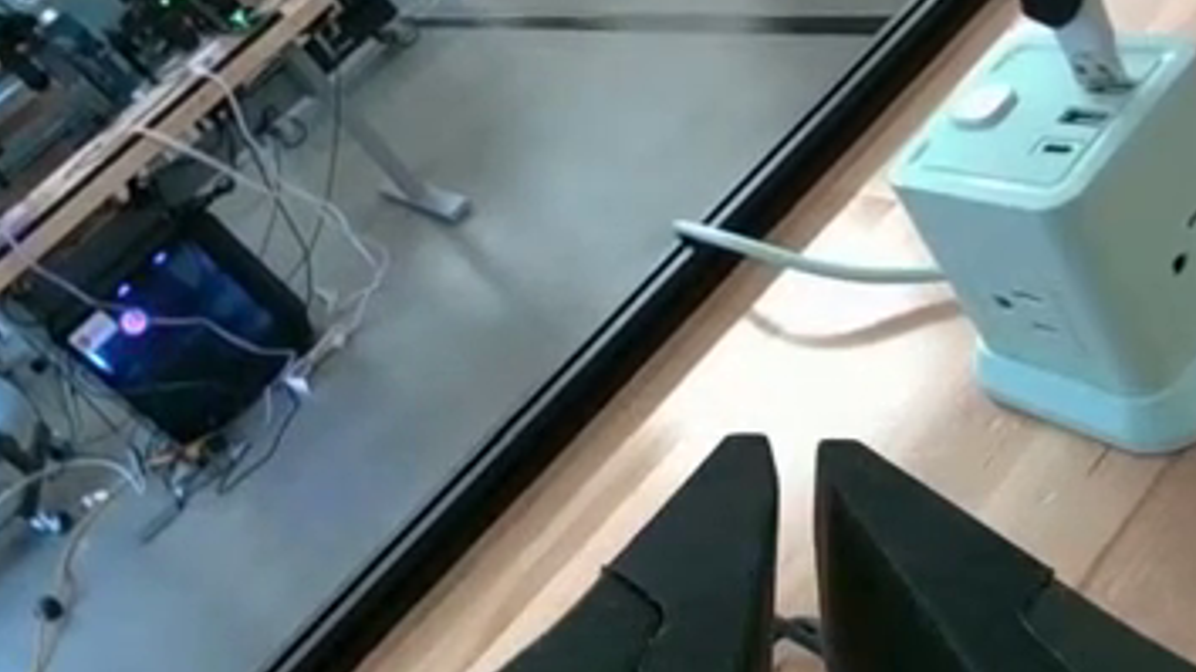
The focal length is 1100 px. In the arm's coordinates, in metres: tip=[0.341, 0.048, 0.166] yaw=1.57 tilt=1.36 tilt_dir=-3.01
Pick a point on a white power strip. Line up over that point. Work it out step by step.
White power strip: pixel (1133, 285)
Where the gripper would land: below the picture
Error right in the picture ~ 0.047 m
Error up in the picture ~ 0.146 m
Picture right, in the arm's axes = (cos(yaw), sin(yaw)) = (cos(1.57), sin(1.57)) = (0.001, 1.000)
Picture up, in the arm's axes = (-sin(yaw), cos(yaw)) = (-1.000, 0.001)
Move = error right * picture right + error up * picture up = 0.047 * (0.001, 1.000) + 0.146 * (-1.000, 0.001) = (-0.146, 0.047) m
Goal = tip + move = (0.341, 0.048) + (-0.146, 0.047) = (0.195, 0.095) m
Distance to move = sqrt((-0.146)**2 + 0.047**2) = 0.153 m
Already lined up (within 0.02 m)? 0.153 >= 0.02, so no
